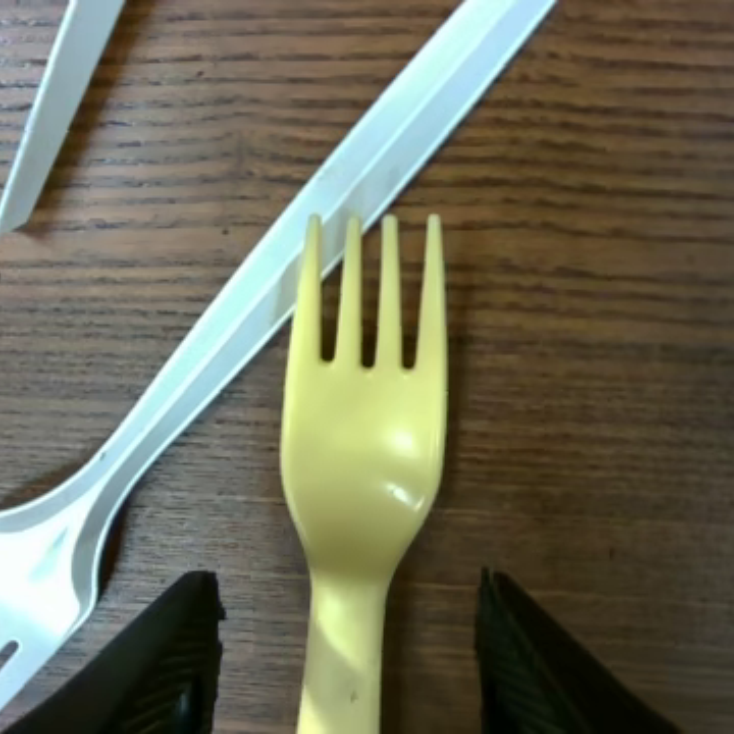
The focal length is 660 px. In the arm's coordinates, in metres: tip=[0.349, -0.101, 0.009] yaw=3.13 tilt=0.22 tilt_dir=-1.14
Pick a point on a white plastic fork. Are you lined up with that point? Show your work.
White plastic fork: at (219, 337)
Going straight down, the gripper lands at: (349, 577)
Offset right in the image ≈ -0.022 m
Offset up in the image ≈ 0.034 m
Image right, in the arm's axes = (cos(yaw), sin(yaw)) = (cos(3.13), sin(3.13)) = (-1.000, 0.012)
Image up, in the arm's axes = (-sin(yaw), cos(yaw)) = (-0.012, -1.000)
Move = offset right × image right + offset up × image up = -0.022 × (-1.000, 0.012) + 0.034 × (-0.012, -1.000) = (0.022, -0.034) m
Goal = tip + move = (0.349, -0.101) + (0.022, -0.034) = (0.371, -0.135) m
Length of the move = √(0.022² + (-0.034)²) = 0.040 m
Lined up (within 0.02 m)? 0.040 ≥ 0.02, so no
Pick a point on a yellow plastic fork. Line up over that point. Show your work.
Yellow plastic fork: at (361, 439)
Going straight down, the gripper lands at: (349, 577)
Offset right in the image ≈ 0.002 m
Offset up in the image ≈ 0.022 m
Image right, in the arm's axes = (cos(yaw), sin(yaw)) = (cos(3.13), sin(3.13)) = (-1.000, 0.012)
Image up, in the arm's axes = (-sin(yaw), cos(yaw)) = (-0.012, -1.000)
Move = offset right × image right + offset up × image up = 0.002 × (-1.000, 0.012) + 0.022 × (-0.012, -1.000) = (-0.002, -0.022) m
Goal = tip + move = (0.349, -0.101) + (-0.002, -0.022) = (0.347, -0.123) m
Length of the move = √((-0.002)² + (-0.022)²) = 0.022 m
Lined up already (within 0.02 m)? 0.022 ≥ 0.02, so no
